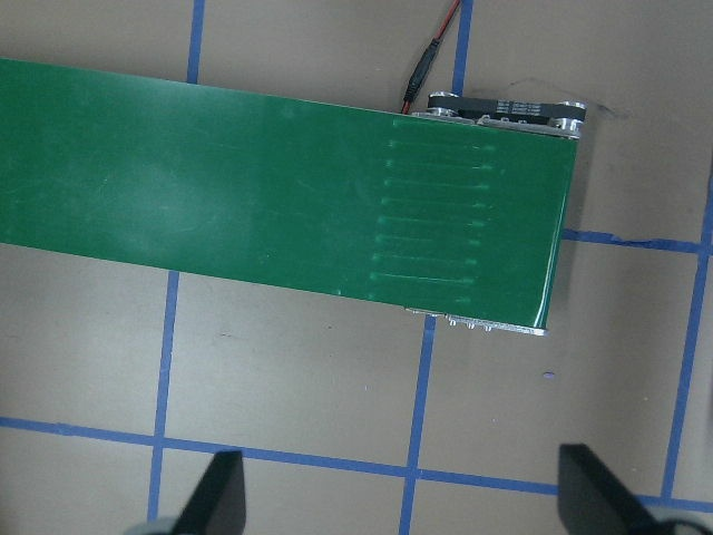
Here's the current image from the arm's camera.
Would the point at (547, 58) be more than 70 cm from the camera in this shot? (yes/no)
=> No.
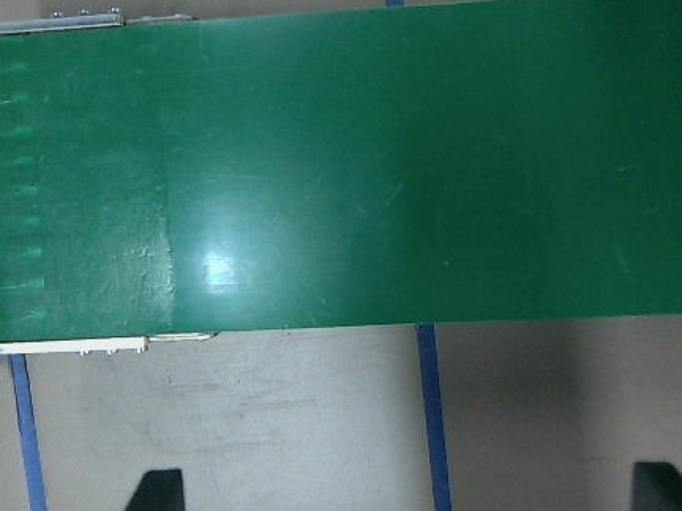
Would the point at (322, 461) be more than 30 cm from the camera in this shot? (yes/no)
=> Yes.
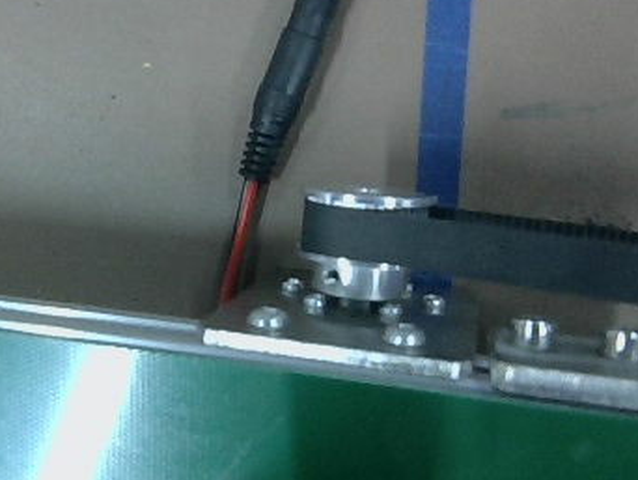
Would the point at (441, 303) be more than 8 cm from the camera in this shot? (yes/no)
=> Yes.
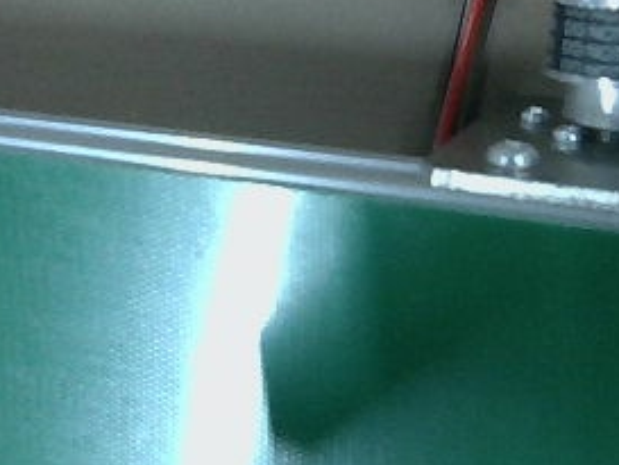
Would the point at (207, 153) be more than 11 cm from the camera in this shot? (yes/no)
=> Yes.
